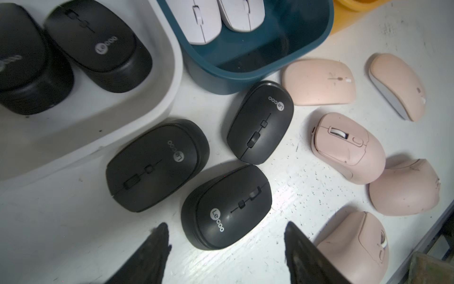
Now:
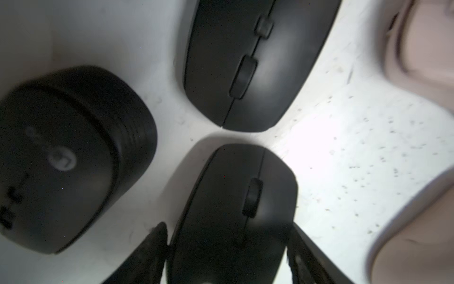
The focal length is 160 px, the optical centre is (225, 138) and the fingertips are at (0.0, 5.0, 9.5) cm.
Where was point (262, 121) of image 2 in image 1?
[258, 159]
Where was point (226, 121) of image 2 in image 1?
[242, 156]
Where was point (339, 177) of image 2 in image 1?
[292, 199]
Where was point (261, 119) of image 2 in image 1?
[258, 158]
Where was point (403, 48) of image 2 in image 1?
[315, 141]
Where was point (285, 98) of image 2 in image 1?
[268, 151]
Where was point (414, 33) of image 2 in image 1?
[318, 136]
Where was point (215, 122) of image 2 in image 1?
[237, 156]
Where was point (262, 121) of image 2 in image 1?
[258, 160]
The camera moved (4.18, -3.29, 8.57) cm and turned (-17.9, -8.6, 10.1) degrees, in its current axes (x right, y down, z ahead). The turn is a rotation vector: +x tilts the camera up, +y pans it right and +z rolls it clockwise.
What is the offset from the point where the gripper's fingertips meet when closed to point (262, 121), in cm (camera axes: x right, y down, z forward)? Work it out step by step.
Same point in image 1: (258, 159)
Lens distortion: small
Without the rotation = (258, 159) rotated by (17.9, 8.6, -10.1) degrees = (284, 100)
Shift in x = 284 − 262 = 22 px
Pixels from centre = 284 − 225 = 59 px
Depth = (focal length × move right − pixels from centre × move ahead) / shift = (160 × 4.18 − 59 × 8.57) / 22 = (668.8 − 505.63) / 22 = 163.17 / 22 = 7.4 cm
Right of the camera = (x − centre x) × depth / focal length = (262 − 225) × 7.4 / 160 = 1.7 cm
Down from the camera = (y − centre y) × depth / focal length = (121 − 138) × 7.4 / 160 = -0.8 cm
Offset = (right, down, depth) − fingertips = (1.7, -0.8, 7.4) − (0.0, 5.0, 9.5) = (1.7, -5.8, -2.1) cm
Between the fingers? no
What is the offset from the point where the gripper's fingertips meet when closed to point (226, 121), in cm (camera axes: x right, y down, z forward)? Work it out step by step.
Same point in image 1: (242, 156)
Lens distortion: small
Without the rotation = (242, 156) rotated by (17.9, 8.6, -10.1) degrees = (266, 100)
Shift in x = 266 − 226 = 40 px
Pixels from centre = 266 − 225 = 41 px
Depth = (focal length × move right − pixels from centre × move ahead) / shift = (160 × 4.18 − 41 × 8.57) / 40 = (668.8 − 351.37) / 40 = 317.43 / 40 = 7.9 cm
Right of the camera = (x − centre x) × depth / focal length = (226 − 225) × 7.9 / 160 = 0.0 cm
Down from the camera = (y − centre y) × depth / focal length = (121 − 138) × 7.9 / 160 = -0.8 cm
Offset = (right, down, depth) − fingertips = (0.0, -0.8, 7.9) − (0.0, 5.0, 9.5) = (0.0, -5.8, -1.6) cm
Between the fingers? no
